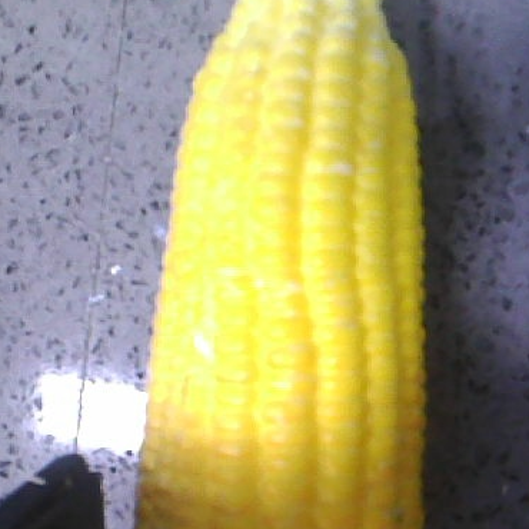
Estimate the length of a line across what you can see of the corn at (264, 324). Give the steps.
Physical span: about 4.4 cm
Endpoints: (155, 323), (421, 326)
Span in pixels = sqrt((421 - 155)^2 + (326 - 323)^2) = 266 px
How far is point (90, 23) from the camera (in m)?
0.15
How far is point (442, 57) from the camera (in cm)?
14.4
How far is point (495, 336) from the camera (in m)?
0.14
